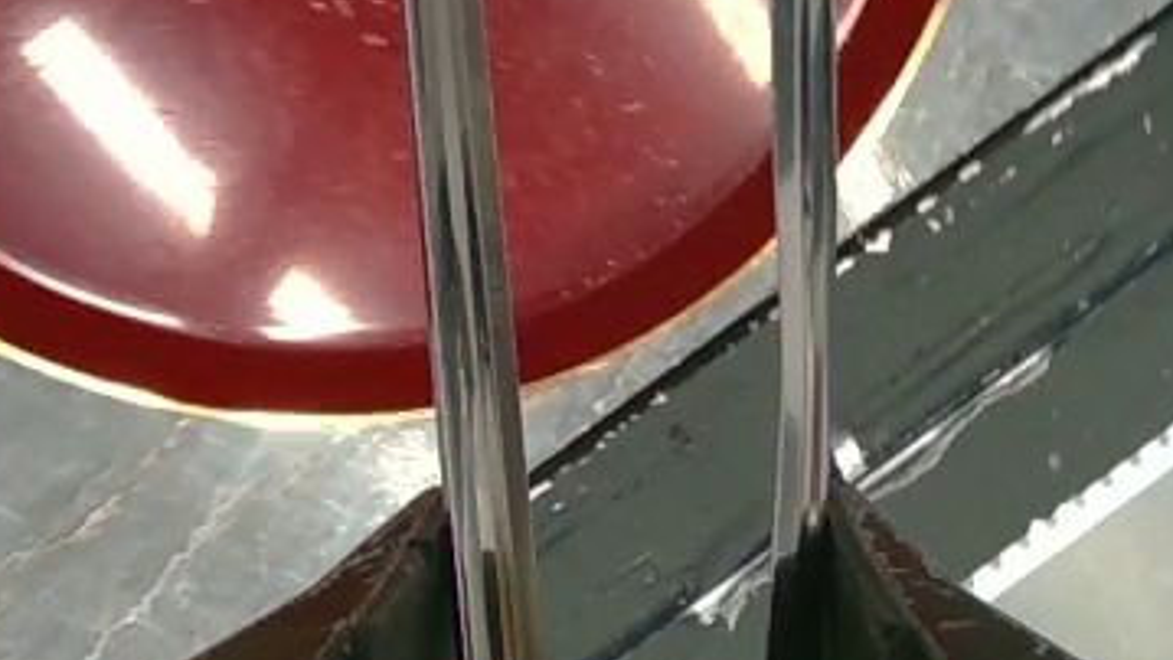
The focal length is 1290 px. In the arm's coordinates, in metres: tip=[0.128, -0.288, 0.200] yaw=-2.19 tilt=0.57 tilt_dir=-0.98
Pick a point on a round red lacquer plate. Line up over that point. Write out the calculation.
Round red lacquer plate: pixel (86, 89)
Going straight down, the gripper lands at: (473, 185)
Gap right in the image ≈ -0.089 m
Gap up in the image ≈ 0.028 m
Image right, in the arm's axes = (cos(yaw), sin(yaw)) = (cos(-2.19), sin(-2.19)) = (-0.580, -0.814)
Image up, in the arm's axes = (-sin(yaw), cos(yaw)) = (0.814, -0.580)
Move = gap right × image right + gap up × image up = -0.089 × (-0.580, -0.814) + 0.028 × (0.814, -0.580) = (0.074, 0.056) m
Target = tip + move = (0.128, -0.288) + (0.074, 0.056) = (0.202, -0.232) m
Length of the move = √(0.074² + 0.056²) = 0.093 m
Lined up before the move (within 0.02 m)? 0.093 ≥ 0.02, so no
